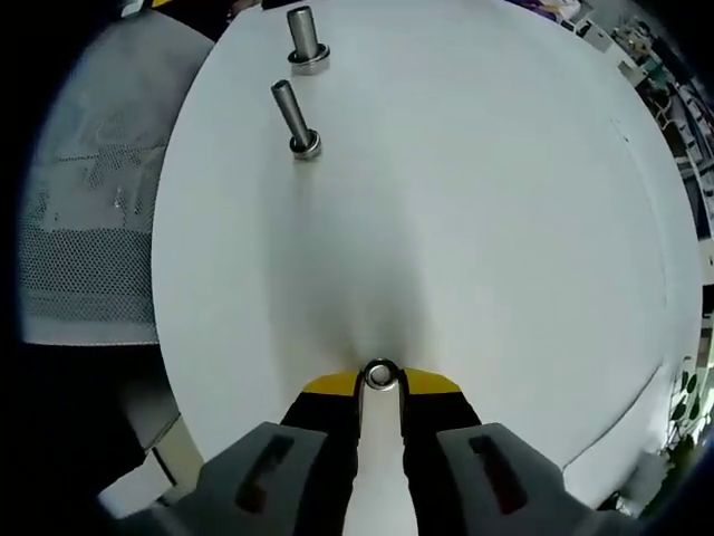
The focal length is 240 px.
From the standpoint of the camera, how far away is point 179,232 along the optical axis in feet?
0.44

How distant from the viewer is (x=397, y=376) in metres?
0.12

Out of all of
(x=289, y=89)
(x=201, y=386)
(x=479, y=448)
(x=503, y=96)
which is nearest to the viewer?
(x=479, y=448)

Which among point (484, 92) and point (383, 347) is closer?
point (383, 347)

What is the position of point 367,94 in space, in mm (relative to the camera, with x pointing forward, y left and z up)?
(145, 3, 133)

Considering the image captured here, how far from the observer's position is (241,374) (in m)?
0.12

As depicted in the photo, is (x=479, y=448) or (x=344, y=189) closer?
(x=479, y=448)

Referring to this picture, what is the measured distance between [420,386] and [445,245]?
3.13 inches

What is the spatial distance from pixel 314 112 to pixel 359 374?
173 mm

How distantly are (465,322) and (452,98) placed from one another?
0.549 ft

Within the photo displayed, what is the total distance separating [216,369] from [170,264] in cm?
8.8

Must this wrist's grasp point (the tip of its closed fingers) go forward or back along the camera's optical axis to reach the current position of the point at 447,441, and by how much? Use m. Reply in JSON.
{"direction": "back", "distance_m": 0.074}

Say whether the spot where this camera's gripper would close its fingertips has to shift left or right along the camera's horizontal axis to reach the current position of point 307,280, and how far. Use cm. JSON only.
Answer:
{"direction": "left", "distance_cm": 4.8}

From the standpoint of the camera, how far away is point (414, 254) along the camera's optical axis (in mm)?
131

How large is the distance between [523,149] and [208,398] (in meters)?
0.30

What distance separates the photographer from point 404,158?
0.14 meters

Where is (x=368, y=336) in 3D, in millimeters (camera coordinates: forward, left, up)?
(127, 1, -38)

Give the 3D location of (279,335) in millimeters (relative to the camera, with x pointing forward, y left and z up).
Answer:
(127, 54, -40)

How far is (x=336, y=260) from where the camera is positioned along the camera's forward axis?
131 mm

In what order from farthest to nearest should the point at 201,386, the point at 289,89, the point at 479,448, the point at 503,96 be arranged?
the point at 503,96 > the point at 201,386 > the point at 289,89 > the point at 479,448

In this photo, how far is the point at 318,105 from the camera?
145mm

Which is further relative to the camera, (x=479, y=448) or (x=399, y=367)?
(x=399, y=367)

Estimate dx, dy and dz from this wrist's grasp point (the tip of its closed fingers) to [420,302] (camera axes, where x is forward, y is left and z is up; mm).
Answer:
(1, -16, 36)

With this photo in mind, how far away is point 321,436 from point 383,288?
0.09 m

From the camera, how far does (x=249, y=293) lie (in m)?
0.13

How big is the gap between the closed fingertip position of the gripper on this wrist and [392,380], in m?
0.01

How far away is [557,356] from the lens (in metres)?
0.12
